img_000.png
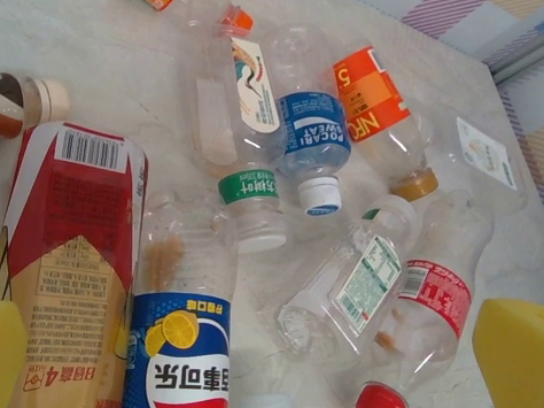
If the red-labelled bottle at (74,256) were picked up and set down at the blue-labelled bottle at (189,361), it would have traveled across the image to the right.
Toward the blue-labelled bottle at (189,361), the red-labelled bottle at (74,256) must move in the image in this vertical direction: down.
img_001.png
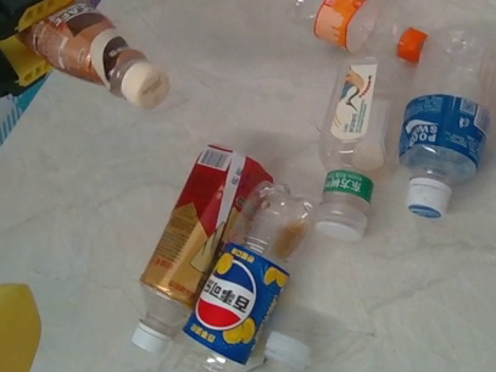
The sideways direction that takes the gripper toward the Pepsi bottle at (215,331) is left.
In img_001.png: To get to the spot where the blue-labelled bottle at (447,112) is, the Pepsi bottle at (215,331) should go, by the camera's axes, 17.7 cm right, 16.2 cm up and 1.2 cm forward.
